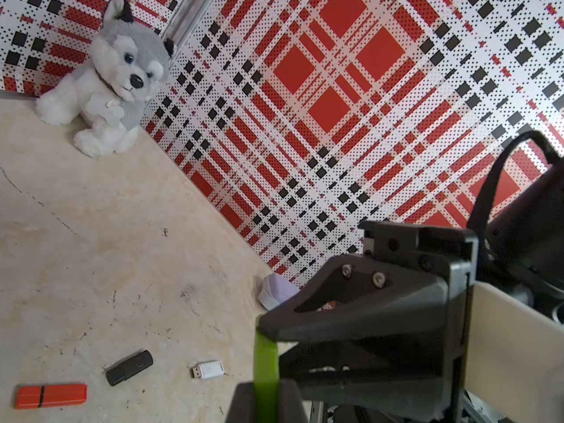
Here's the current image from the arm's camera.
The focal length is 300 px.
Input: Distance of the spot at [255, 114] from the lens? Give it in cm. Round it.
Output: 73cm.
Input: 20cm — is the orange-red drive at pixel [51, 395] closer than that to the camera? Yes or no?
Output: No.
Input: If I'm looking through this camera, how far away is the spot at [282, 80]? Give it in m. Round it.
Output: 0.71m.
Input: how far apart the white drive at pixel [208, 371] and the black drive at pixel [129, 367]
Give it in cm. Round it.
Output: 12cm.
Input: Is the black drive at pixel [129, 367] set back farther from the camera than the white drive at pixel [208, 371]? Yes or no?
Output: No.
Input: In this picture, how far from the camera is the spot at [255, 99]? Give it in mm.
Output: 725mm.
